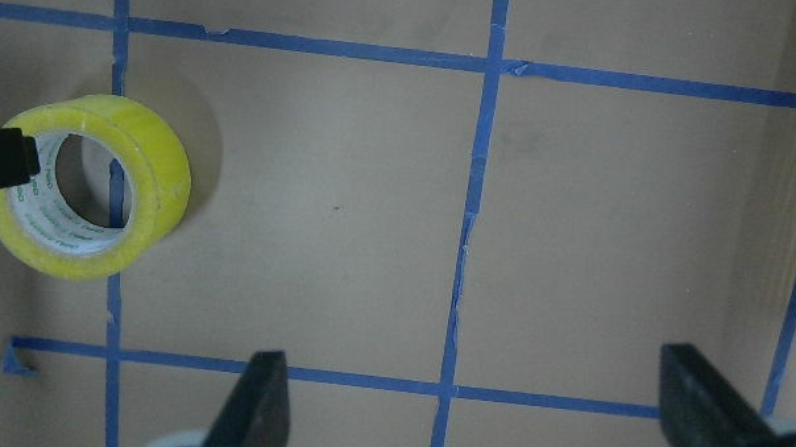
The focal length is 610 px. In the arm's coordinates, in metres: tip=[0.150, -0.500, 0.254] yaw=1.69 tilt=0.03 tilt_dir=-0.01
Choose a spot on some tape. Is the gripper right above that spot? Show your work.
Tape: at (42, 231)
Spot straight below the gripper: (446, 177)
Error right in the image ≈ -0.260 m
Error up in the image ≈ -0.024 m
Image right, in the arm's axes = (cos(yaw), sin(yaw)) = (cos(1.69), sin(1.69)) = (-0.119, 0.993)
Image up, in the arm's axes = (-sin(yaw), cos(yaw)) = (-0.993, -0.119)
Move = error right * image right + error up * image up = -0.260 * (-0.119, 0.993) + (-0.024) * (-0.993, -0.119) = (0.055, -0.255) m
Goal = tip + move = (0.150, -0.500) + (0.055, -0.255) = (0.205, -0.755) m
Length of the move = sqrt(0.055^2 + (-0.255)^2) = 0.261 m
Lined up (within 0.02 m)? 0.261 >= 0.02, so no
